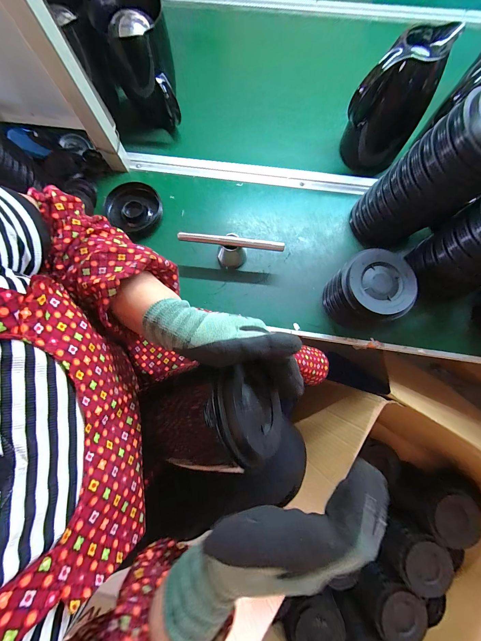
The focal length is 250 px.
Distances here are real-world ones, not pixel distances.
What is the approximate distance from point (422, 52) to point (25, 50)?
2.057 feet

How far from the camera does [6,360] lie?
0.584 feet

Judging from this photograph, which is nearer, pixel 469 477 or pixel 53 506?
pixel 53 506

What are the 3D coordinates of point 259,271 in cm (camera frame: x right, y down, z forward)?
(4.0, -10.4, 53.1)

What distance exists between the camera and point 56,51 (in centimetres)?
38.3

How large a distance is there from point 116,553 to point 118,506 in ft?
0.114

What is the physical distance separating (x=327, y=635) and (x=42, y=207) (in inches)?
39.29

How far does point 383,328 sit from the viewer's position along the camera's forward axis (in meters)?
0.515

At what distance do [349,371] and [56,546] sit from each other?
0.939m

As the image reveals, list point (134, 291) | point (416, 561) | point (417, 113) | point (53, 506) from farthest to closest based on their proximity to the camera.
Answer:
point (416, 561), point (417, 113), point (134, 291), point (53, 506)

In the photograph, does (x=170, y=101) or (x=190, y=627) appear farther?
(x=170, y=101)

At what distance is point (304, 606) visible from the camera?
61.6 cm

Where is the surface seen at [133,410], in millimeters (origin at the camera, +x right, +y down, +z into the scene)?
(-116, 98, 274)

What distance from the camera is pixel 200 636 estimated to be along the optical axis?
19.7cm

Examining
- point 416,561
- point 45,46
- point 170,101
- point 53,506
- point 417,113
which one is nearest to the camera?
point 53,506

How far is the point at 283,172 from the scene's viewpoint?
57.3cm

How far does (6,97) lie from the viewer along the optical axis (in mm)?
497

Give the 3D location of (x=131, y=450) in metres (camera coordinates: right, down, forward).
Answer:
(-0.108, 0.128, 0.248)

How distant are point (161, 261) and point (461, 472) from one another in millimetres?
989

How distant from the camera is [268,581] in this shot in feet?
0.585

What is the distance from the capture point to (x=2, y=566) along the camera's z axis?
0.487 ft

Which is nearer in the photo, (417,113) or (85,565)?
(85,565)

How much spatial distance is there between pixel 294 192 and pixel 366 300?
31.4 cm
